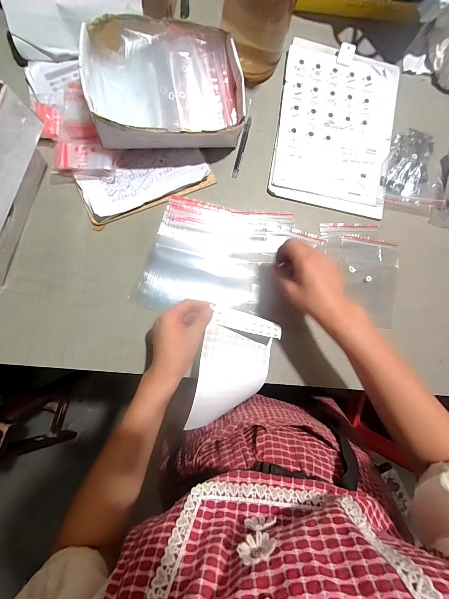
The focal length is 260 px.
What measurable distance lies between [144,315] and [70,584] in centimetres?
30.1

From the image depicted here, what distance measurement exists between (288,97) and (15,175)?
478 millimetres

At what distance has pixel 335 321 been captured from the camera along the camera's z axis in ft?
1.120

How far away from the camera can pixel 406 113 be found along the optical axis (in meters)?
0.528

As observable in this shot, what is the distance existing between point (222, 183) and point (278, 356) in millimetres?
322

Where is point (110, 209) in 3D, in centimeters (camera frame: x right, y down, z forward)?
(-18.6, -14.8, 42.3)

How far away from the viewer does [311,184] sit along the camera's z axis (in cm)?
48.0

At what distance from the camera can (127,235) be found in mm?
431

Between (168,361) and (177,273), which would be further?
(177,273)

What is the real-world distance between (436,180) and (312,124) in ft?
0.880

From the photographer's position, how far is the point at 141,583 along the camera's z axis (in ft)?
0.604

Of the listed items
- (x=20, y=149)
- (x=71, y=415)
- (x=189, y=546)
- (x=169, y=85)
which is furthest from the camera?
(x=71, y=415)

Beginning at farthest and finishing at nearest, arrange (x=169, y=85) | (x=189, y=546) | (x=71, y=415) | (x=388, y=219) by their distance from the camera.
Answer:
(x=71, y=415), (x=388, y=219), (x=169, y=85), (x=189, y=546)

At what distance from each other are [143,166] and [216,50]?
0.217m

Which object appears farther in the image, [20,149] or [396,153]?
[396,153]

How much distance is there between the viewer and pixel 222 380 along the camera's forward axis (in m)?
0.410

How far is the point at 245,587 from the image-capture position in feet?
0.547

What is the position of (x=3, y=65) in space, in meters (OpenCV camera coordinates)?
(-0.360, -0.380, 0.420)

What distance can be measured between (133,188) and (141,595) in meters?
0.478

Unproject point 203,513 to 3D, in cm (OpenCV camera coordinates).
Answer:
(-1.9, 19.3, 23.3)

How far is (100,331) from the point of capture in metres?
0.424

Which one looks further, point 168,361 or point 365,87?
point 365,87

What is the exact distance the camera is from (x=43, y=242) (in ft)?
1.379
